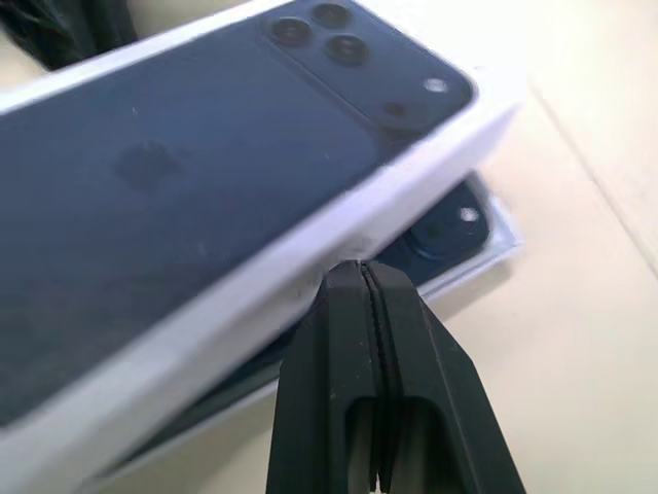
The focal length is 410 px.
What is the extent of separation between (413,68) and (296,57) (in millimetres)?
36

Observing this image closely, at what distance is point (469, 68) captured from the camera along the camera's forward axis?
0.404ft

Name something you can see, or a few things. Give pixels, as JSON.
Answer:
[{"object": "white box", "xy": [483, 253]}, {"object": "phone", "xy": [447, 228]}]

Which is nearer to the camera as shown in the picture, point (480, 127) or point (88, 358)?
point (88, 358)

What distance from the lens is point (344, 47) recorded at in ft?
0.408

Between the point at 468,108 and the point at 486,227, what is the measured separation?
0.055 meters

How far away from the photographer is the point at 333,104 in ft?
0.378

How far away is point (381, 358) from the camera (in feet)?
0.211

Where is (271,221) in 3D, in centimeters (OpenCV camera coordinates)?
(-1.2, -0.6, 9.2)

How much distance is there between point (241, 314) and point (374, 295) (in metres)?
0.029

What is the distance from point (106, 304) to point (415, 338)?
0.198 ft

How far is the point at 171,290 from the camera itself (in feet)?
0.272

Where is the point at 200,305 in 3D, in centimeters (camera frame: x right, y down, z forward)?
(-2.5, 1.2, 8.2)

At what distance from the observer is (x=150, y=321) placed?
8.0cm

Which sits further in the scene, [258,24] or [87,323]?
[258,24]

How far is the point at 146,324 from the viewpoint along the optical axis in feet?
0.262

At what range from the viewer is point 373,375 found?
61mm
